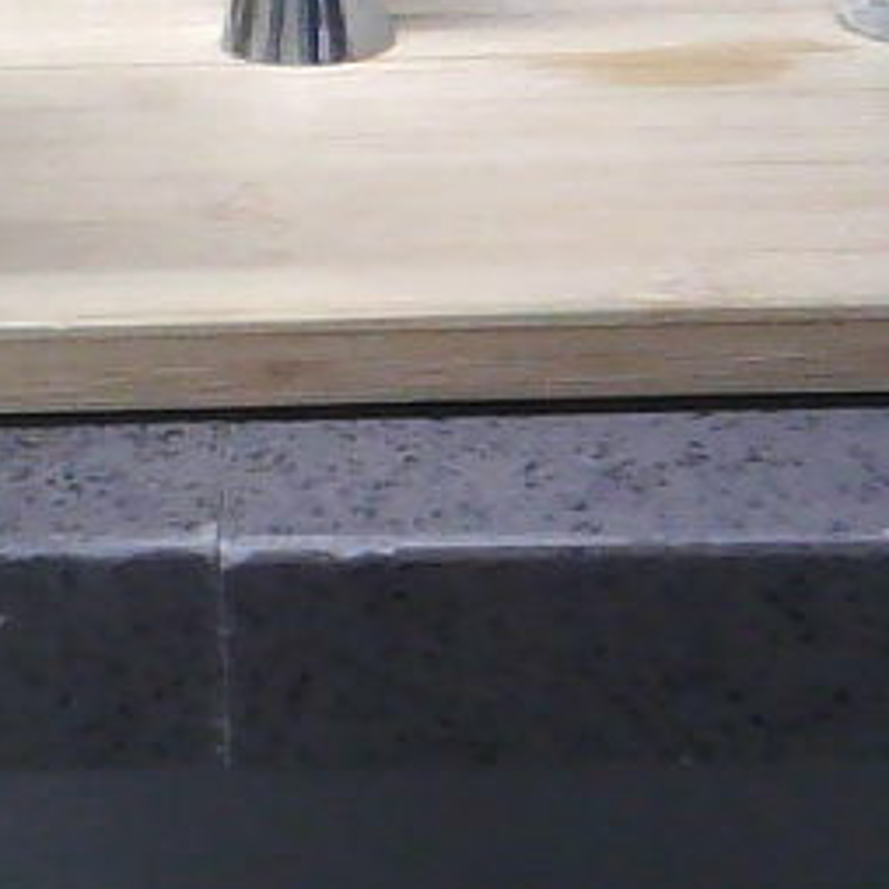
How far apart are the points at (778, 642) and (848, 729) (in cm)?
2.0
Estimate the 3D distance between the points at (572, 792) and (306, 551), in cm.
7.6
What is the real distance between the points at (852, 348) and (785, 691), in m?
0.055
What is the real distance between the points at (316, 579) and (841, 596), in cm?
7.5
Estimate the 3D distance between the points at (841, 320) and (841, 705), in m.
0.058
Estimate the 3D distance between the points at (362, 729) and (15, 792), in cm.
6.7
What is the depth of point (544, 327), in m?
0.268
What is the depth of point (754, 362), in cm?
27.0
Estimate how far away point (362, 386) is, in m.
0.271
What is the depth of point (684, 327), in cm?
26.8
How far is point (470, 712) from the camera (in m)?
0.252
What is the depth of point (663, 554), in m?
0.244
